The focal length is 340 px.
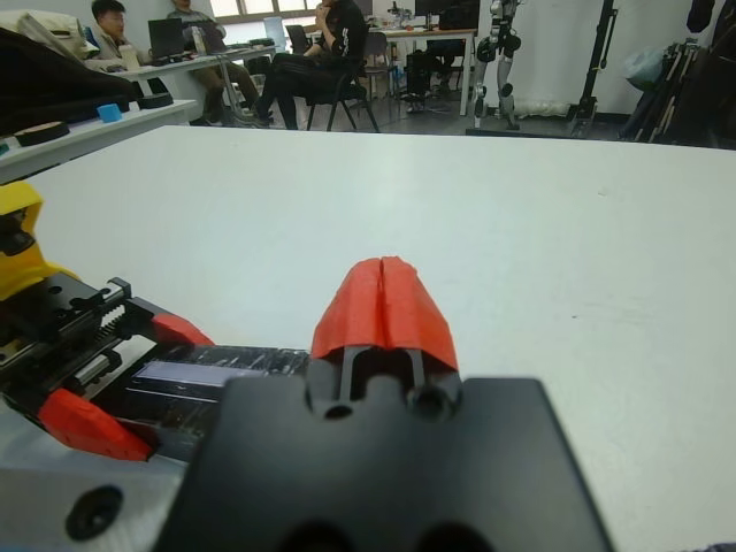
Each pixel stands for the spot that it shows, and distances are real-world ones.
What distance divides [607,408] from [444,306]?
0.378ft

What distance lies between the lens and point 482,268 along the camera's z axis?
287mm

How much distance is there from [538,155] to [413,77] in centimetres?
393.5

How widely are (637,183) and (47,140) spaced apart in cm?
129.2

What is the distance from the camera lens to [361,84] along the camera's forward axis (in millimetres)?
2611

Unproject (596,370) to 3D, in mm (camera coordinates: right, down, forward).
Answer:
(127, 43, 200)

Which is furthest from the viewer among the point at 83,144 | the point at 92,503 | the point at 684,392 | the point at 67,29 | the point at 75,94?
the point at 67,29

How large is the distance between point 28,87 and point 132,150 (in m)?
0.688

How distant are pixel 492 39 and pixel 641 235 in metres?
3.250

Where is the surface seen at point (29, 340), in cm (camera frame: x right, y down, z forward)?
(-15.9, 2.0, 15.2)

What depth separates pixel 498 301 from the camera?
25.4 cm

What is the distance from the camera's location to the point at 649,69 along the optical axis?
2377 mm

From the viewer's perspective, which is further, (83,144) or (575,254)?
(83,144)

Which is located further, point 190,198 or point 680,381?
point 190,198

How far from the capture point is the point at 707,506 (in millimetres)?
142

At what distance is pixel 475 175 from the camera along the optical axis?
1.466ft

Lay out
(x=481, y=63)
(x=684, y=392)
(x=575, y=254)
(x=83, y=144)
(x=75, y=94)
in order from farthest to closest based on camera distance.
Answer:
(x=481, y=63) > (x=75, y=94) > (x=83, y=144) > (x=575, y=254) > (x=684, y=392)

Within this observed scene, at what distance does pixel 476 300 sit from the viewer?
25.6cm

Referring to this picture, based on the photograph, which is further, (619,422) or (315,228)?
(315,228)

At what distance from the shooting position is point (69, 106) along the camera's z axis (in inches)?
40.29

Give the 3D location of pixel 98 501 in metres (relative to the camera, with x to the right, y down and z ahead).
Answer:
(-0.136, 0.099, 0.163)

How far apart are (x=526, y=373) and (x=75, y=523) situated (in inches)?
9.53

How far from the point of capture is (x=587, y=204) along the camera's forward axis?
1.193 ft
